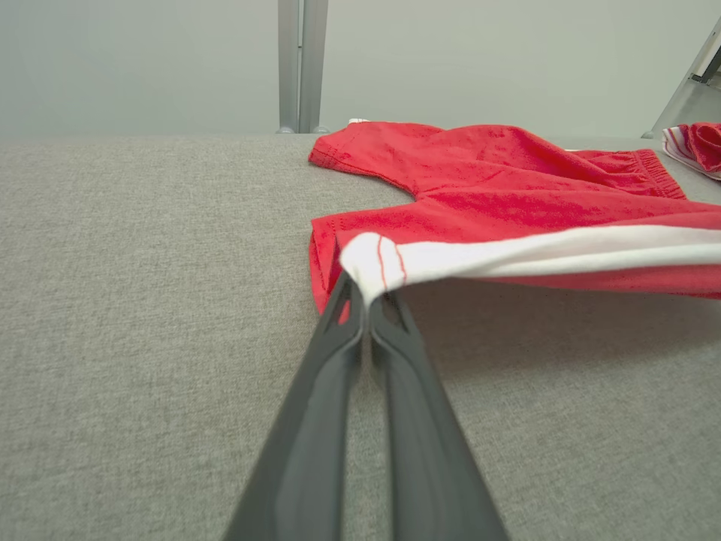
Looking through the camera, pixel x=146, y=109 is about 558 millimeters away.
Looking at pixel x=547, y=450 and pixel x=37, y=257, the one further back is pixel x=37, y=257.
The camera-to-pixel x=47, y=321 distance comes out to 162 millimeters.
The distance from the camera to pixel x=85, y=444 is 130 millimeters.
